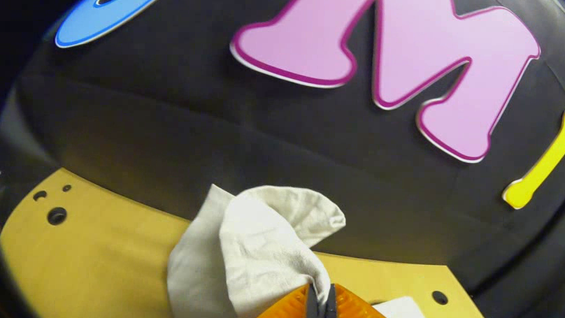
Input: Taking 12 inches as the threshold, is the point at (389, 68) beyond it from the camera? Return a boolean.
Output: False
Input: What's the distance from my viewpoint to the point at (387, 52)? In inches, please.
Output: 7.2
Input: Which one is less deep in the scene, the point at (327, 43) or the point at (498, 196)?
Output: point at (327, 43)
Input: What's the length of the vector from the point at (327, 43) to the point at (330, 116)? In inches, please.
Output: 3.5
